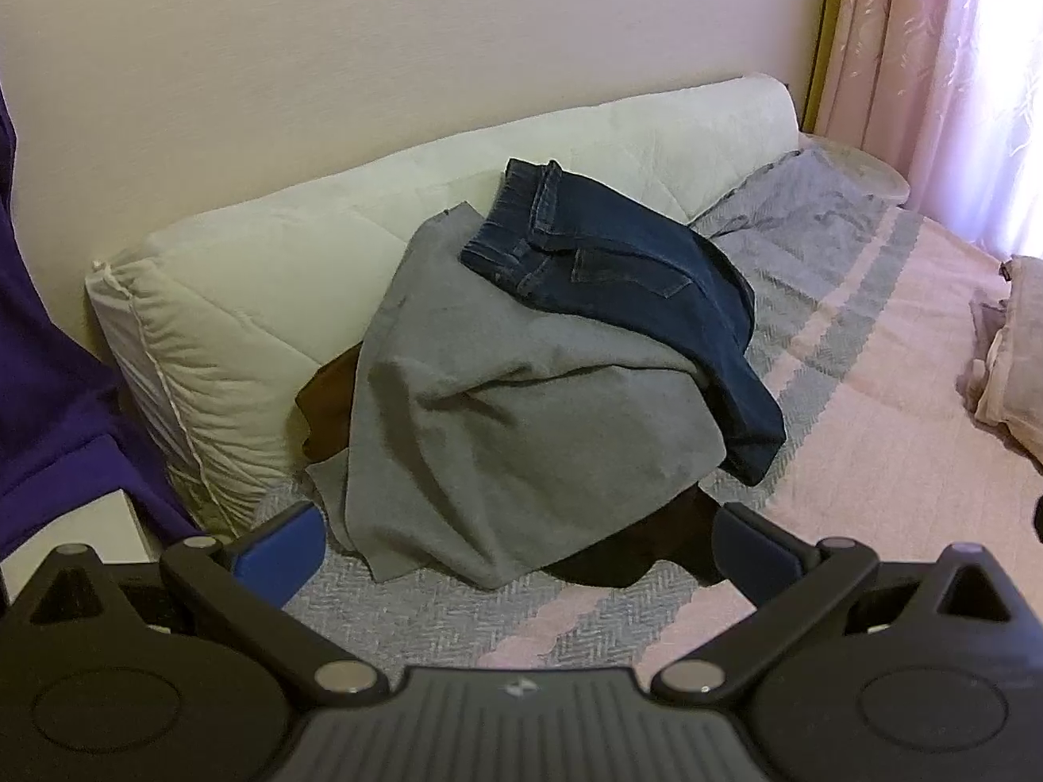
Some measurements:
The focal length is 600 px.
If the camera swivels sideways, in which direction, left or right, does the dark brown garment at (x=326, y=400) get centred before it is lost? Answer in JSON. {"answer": "left"}
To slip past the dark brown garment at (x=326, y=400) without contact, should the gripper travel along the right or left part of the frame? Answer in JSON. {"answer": "right"}
